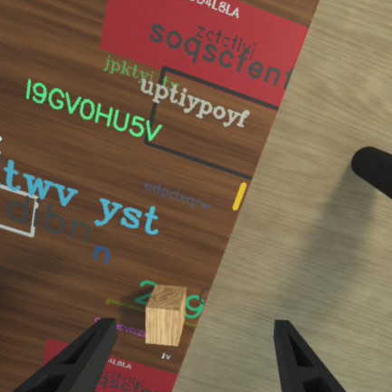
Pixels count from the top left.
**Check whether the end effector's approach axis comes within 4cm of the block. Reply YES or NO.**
NO

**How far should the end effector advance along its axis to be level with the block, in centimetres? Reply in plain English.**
The remaining forward travel before the fingers are even with the block is 10.3cm.

